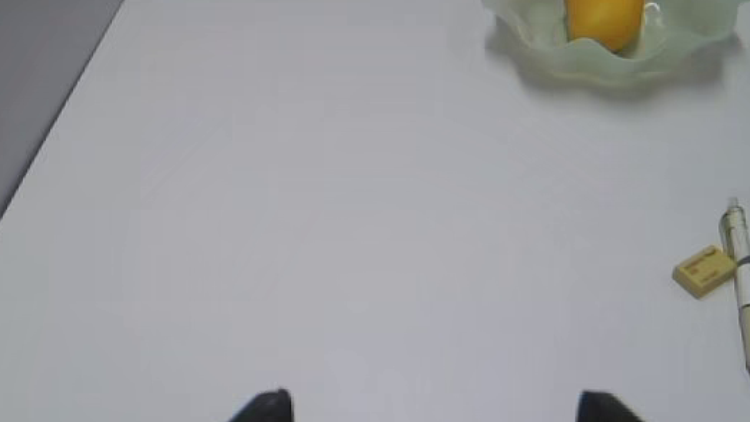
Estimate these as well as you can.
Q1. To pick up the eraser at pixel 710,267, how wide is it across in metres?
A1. 0.023

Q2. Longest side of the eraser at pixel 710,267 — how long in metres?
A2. 0.035

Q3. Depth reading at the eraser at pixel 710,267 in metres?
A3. 0.430

